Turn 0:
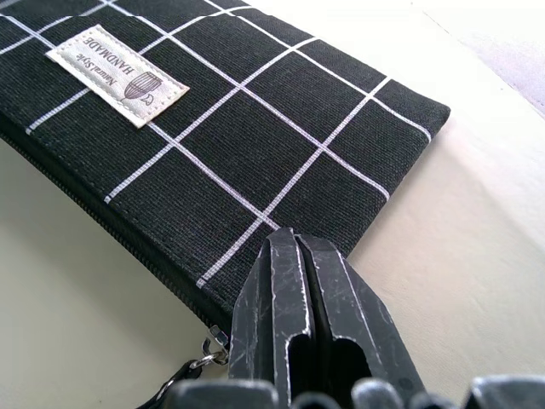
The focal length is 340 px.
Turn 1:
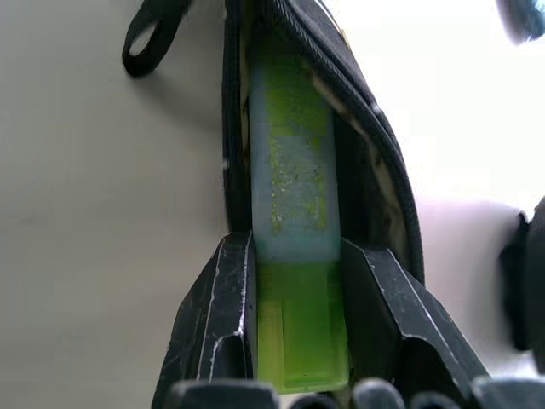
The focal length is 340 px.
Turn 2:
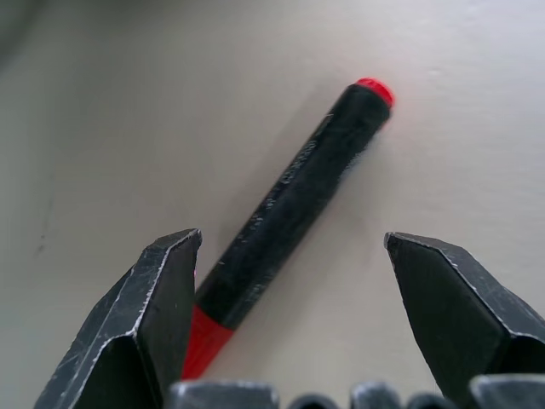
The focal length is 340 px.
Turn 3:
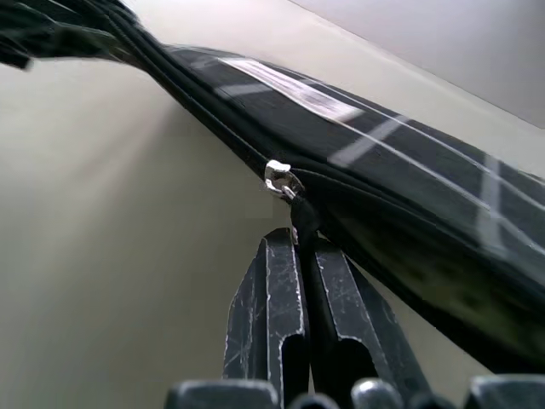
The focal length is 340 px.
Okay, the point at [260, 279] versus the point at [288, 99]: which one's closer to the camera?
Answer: point at [260, 279]
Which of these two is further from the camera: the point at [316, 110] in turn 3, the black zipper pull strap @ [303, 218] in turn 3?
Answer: point at [316, 110] in turn 3
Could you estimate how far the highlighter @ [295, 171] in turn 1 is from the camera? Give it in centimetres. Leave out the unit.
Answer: 9.1
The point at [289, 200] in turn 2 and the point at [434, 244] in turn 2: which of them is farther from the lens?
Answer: point at [289, 200] in turn 2
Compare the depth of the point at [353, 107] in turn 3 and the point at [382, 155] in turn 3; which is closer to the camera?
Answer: point at [382, 155] in turn 3
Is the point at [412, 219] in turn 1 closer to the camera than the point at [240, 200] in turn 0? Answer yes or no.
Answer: yes
